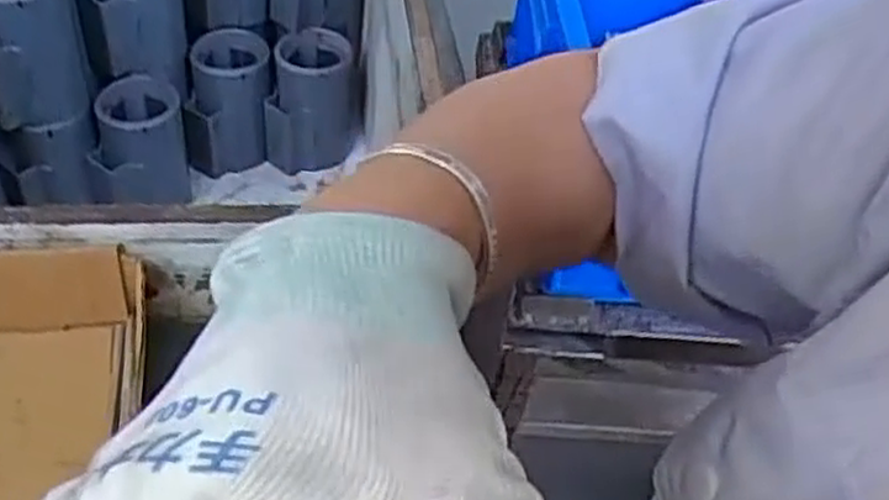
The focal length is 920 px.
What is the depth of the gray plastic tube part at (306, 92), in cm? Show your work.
Edges: (308, 27), (314, 170)
Real size ≈ 15.4 cm
Size in the image = sqrt((314 - 308)^2 + (170 - 27)^2) = 143 px
Distance = focal length * real size / size in the image = 920 * 15.4 / 143 = 99.1 cm
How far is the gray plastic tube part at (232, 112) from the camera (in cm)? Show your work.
Edges: (228, 28), (217, 178)
Real size ≈ 16.0 cm
Size in the image = sqrt((228 - 217)^2 + (178 - 28)^2) = 150 px
Distance = focal length * real size / size in the image = 920 * 16.0 / 150 = 98.1 cm
